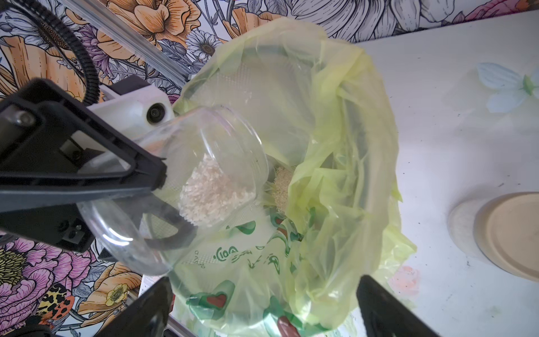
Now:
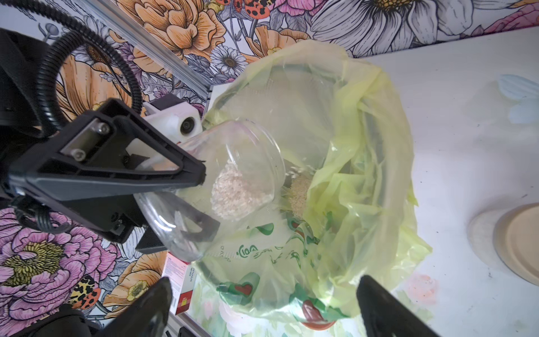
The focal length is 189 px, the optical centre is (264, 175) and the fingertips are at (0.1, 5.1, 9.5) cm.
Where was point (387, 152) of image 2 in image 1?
[370, 144]
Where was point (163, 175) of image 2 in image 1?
[109, 179]
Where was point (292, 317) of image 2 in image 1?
[266, 334]
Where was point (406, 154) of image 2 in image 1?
[389, 147]
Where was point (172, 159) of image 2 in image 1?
[123, 157]
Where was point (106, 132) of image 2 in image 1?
[29, 123]
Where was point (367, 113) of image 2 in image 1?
[348, 100]
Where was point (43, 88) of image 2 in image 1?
out of view
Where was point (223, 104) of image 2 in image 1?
[193, 92]
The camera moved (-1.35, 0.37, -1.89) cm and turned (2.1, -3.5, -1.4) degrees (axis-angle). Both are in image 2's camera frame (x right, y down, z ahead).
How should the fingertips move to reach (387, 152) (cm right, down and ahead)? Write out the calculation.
In image 1: (370, 144)
Lens distortion: small
With the camera's turn undone = (370, 144) rotated by (-2.1, 3.5, 1.4) degrees = (386, 153)
Shift in x = 386 - 387 = -1 px, too small to triangulate
Depth by eye ~ 13.5 cm
Right of the camera = (x - centre x) * depth / focal length = (387 - 264) * 13.5 / 189 = 8.8 cm
Down from the camera = (y - centre y) * depth / focal length = (152 - 175) * 13.5 / 189 = -1.6 cm
From the fingertips = (right, down, depth) - fingertips = (8.8, -1.6, 13.5) - (0.1, 5.1, 9.5) = (8.7, -6.7, 4.0) cm
Between the fingers? no
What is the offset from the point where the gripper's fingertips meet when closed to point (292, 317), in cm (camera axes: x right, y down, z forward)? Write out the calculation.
In image 1: (266, 334)
Lens distortion: small
With the camera's turn undone = (266, 334) rotated by (-2.1, 3.5, 1.4) degrees = (274, 347)
Shift in y = 347 - 317 = 30 px
Pixels from centre = 347 - 175 = 172 px
Depth = (focal length * move down - pixels from centre * move ahead) / shift = (189 * 0.37 - 172 * (-1.89)) / 30 = (69.93 - (-325.08)) / 30 = 395.01 / 30 = 13.2 cm
Right of the camera ~ 1.9 cm
Down from the camera ~ 9.2 cm
From the fingertips = (right, down, depth) - fingertips = (1.9, 9.2, 13.2) - (0.1, 5.1, 9.5) = (1.8, 4.1, 3.7) cm
Between the fingers? no
